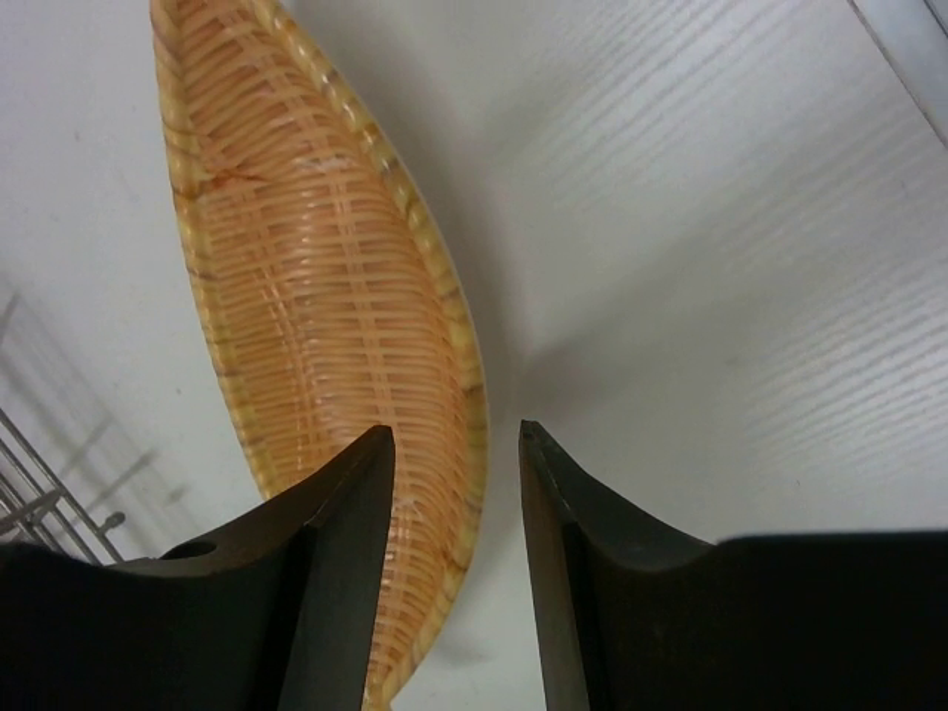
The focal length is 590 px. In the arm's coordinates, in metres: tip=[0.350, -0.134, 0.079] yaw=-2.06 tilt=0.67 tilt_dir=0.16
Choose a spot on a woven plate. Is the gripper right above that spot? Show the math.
Woven plate: pixel (334, 311)
Going straight down, the gripper lands at: (532, 364)
Gap right in the picture ~ -0.069 m
Gap up in the picture ~ 0.014 m
Picture right, in the arm's axes = (cos(yaw), sin(yaw)) = (cos(-2.06), sin(-2.06)) = (-0.470, -0.883)
Picture up, in the arm's axes = (-sin(yaw), cos(yaw)) = (0.883, -0.470)
Move = gap right * picture right + gap up * picture up = -0.069 * (-0.470, -0.883) + 0.014 * (0.883, -0.470) = (0.045, 0.054) m
New position = tip + move = (0.350, -0.134) + (0.045, 0.054) = (0.395, -0.080) m
Distance to move = sqrt(0.045**2 + 0.054**2) = 0.070 m
Lined up (within 0.02 m)? 0.070 >= 0.02, so no
